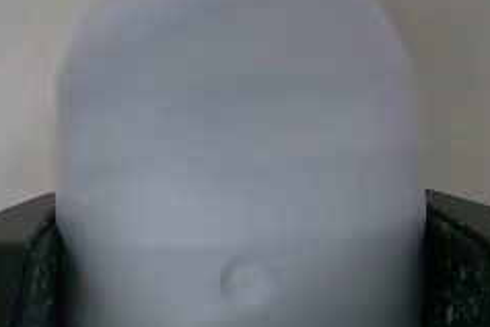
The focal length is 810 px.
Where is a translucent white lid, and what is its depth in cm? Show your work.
Location: (235, 126)
Edge pixels: (58, 219), (423, 219)
Size in the image = 423 - 58 = 365 px
Real size ~ 3.8 cm
Distance from the camera = focal length * real size / size in the image = 810 * 3.8 / 365 = 8.4 cm
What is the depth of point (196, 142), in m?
0.08
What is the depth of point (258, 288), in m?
0.08
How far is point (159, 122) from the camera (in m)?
0.08
